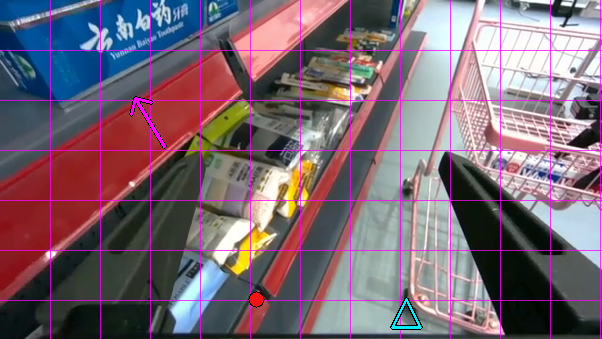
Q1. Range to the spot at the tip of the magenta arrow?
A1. approx. 7.4 in

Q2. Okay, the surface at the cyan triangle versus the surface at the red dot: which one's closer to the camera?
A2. the surface at the red dot

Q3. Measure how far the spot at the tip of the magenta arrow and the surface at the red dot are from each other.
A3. approx. 17.0 in

